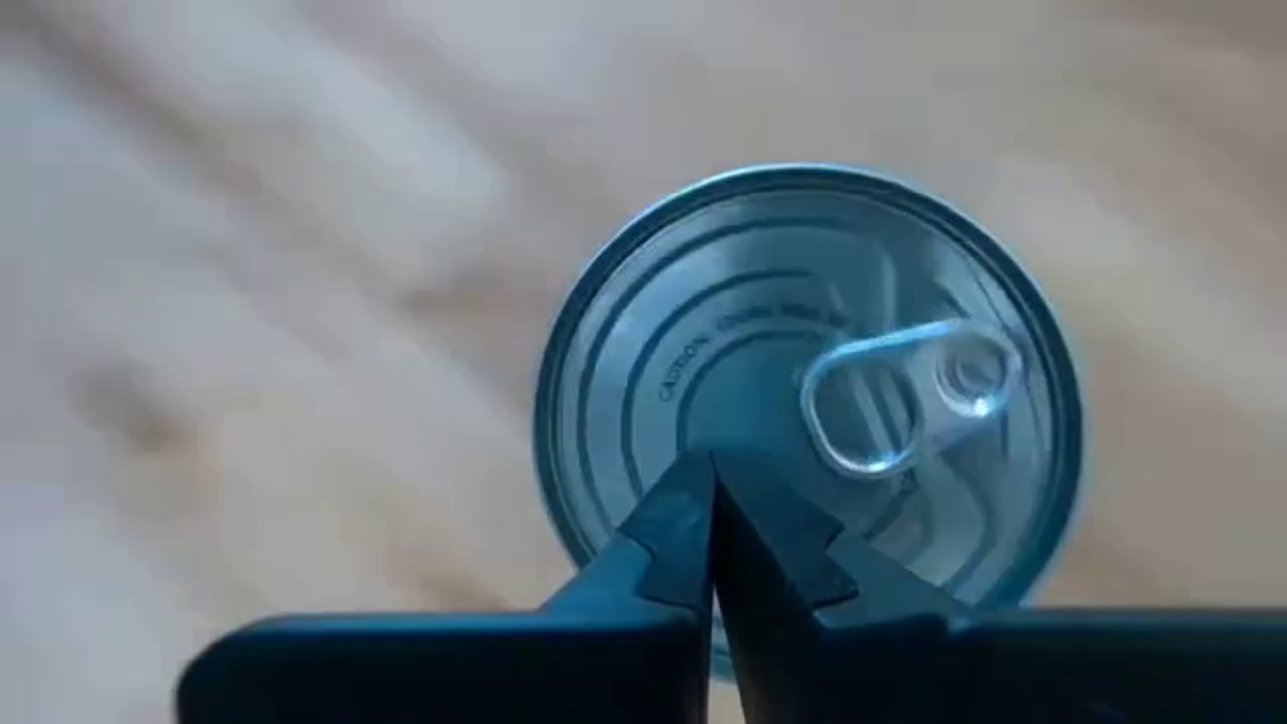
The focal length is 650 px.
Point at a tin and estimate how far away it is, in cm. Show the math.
Pixel: (807, 320)
Endpoints: (545, 348), (1079, 403)
Size in pixels = √((1079 − 545)² + (403 − 348)²) = 537 px
True size ≈ 10.4 cm
Distance = focal length × true size / size in pixels = 650 × 10.4 / 537 = 12.6 cm
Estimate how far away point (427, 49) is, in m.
0.139
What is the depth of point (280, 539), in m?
0.165
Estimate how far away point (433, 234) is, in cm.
14.5
